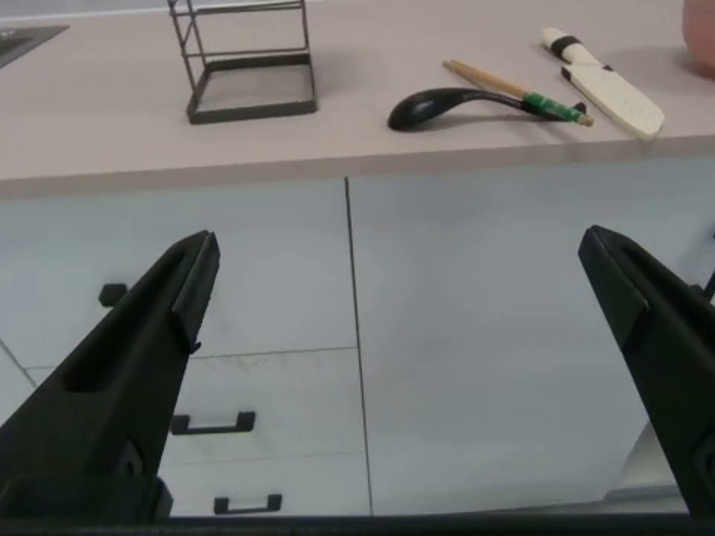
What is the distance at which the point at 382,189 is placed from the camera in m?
0.401

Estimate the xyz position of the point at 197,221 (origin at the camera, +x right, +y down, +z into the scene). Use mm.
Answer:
(-135, -39, 417)

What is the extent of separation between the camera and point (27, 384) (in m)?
0.556

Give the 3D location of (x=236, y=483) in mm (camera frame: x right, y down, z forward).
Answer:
(-174, 310, 700)

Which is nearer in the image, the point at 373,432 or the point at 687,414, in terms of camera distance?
the point at 687,414

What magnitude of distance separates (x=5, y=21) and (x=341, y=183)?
2.648 feet

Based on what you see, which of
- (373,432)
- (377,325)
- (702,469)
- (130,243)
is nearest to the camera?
(702,469)

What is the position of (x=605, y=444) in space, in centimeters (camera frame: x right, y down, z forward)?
(35.1, 25.0, 67.6)

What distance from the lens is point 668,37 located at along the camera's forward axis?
0.586 meters

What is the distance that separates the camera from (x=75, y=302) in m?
0.475

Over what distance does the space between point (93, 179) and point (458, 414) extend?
18.81 inches

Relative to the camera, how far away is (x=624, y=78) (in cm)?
47.5

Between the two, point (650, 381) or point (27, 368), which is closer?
point (650, 381)

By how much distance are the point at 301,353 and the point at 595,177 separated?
331 millimetres

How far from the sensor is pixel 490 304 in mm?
492

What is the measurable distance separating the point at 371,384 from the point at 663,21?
618 mm

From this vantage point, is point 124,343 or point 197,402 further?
point 197,402

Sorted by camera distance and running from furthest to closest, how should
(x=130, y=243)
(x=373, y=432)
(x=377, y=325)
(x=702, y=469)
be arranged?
(x=373, y=432)
(x=377, y=325)
(x=130, y=243)
(x=702, y=469)

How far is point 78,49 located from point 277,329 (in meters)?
0.487

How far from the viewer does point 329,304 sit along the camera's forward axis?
1.583 feet

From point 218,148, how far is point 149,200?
7.1 centimetres

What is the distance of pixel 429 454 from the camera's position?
671 millimetres

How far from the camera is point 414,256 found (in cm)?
44.8
